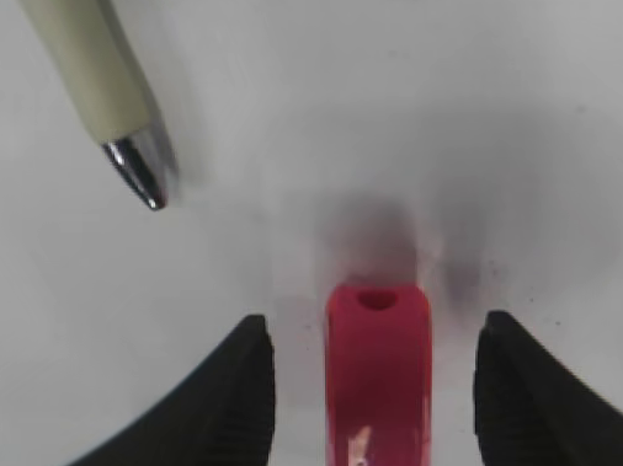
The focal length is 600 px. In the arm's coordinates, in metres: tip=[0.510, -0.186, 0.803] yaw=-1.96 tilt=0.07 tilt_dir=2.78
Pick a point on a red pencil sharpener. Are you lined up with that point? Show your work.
Red pencil sharpener: pixel (376, 413)
Where the gripper would land: (372, 330)
Gap right in the picture ≈ 0.001 m
Gap up in the picture ≈ -0.004 m
Picture right, in the arm's axes = (cos(yaw), sin(yaw)) = (cos(-1.96), sin(-1.96)) = (-0.379, -0.925)
Picture up, in the arm's axes = (-sin(yaw), cos(yaw)) = (0.925, -0.379)
Move = gap right × picture right + gap up × picture up = 0.001 × (-0.379, -0.925) + (-0.004) × (0.925, -0.379) = (-0.004, 0.001) m
New position = tip + move = (0.510, -0.186) + (-0.004, 0.001) = (0.506, -0.185) m
Length of the move = √((-0.004)² + 0.001²) = 0.004 m
Lined up (within 0.02 m)? 0.004 < 0.02, so yes
